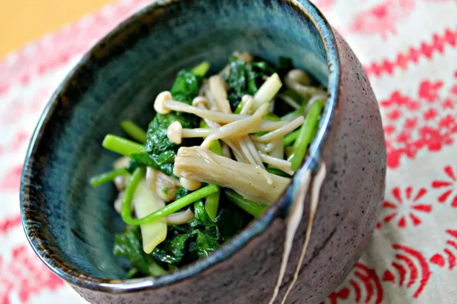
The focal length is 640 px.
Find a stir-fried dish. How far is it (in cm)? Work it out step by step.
Pixel: (208, 158)
Edge pixels: (115, 253), (298, 69)
Apparent span = √((298 − 115)² + (253 − 69)²) = 260 px
Physical span ≈ 8.0 cm
Depth = focal length × physical span ÷ apparent span = 640 × 8.0 ÷ 260 = 19.7 cm
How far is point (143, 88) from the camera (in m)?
0.23
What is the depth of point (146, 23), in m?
0.22
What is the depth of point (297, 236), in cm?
15.0
